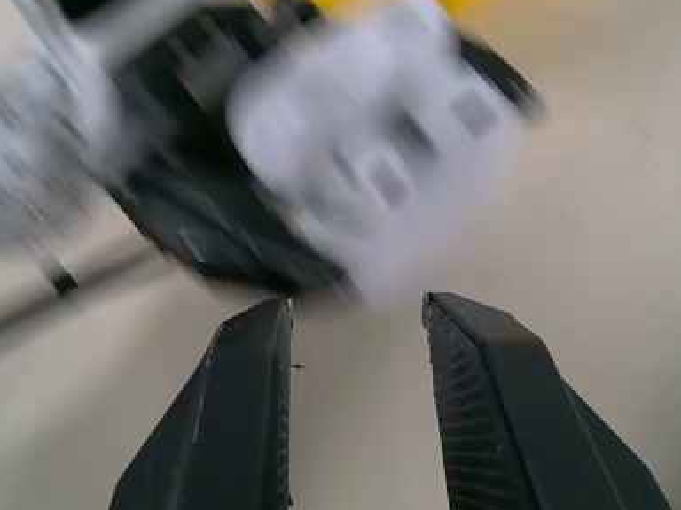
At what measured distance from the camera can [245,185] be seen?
0.175 metres

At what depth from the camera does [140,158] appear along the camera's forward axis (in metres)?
0.190

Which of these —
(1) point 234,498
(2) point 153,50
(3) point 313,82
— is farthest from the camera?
(2) point 153,50

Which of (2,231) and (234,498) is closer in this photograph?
(234,498)

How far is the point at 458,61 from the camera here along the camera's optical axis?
0.168 meters

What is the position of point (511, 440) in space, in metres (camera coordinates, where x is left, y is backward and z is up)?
(-0.016, -0.065, -0.017)

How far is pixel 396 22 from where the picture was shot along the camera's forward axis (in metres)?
0.163

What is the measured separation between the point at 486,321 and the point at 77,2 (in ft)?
0.508

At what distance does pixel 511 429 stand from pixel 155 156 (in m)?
0.147

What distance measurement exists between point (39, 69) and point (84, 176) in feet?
0.135

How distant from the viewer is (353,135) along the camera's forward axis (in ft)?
0.520

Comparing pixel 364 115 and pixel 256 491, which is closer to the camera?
pixel 256 491

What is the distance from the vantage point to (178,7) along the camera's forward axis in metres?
0.210

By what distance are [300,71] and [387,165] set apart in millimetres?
28

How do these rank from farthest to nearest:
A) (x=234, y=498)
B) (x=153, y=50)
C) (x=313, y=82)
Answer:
1. (x=153, y=50)
2. (x=313, y=82)
3. (x=234, y=498)

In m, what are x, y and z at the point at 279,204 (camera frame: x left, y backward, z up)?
(0.014, -0.165, 0.012)

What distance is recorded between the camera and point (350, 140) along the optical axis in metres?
0.158

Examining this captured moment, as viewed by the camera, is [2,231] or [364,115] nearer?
[364,115]

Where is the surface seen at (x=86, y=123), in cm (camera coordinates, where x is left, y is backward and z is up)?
(7.6, -20.8, 4.0)

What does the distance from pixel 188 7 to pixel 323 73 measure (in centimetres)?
7.6

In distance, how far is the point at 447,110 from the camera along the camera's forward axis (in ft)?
0.531

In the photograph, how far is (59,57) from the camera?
0.213m

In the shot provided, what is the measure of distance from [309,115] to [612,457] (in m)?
0.106
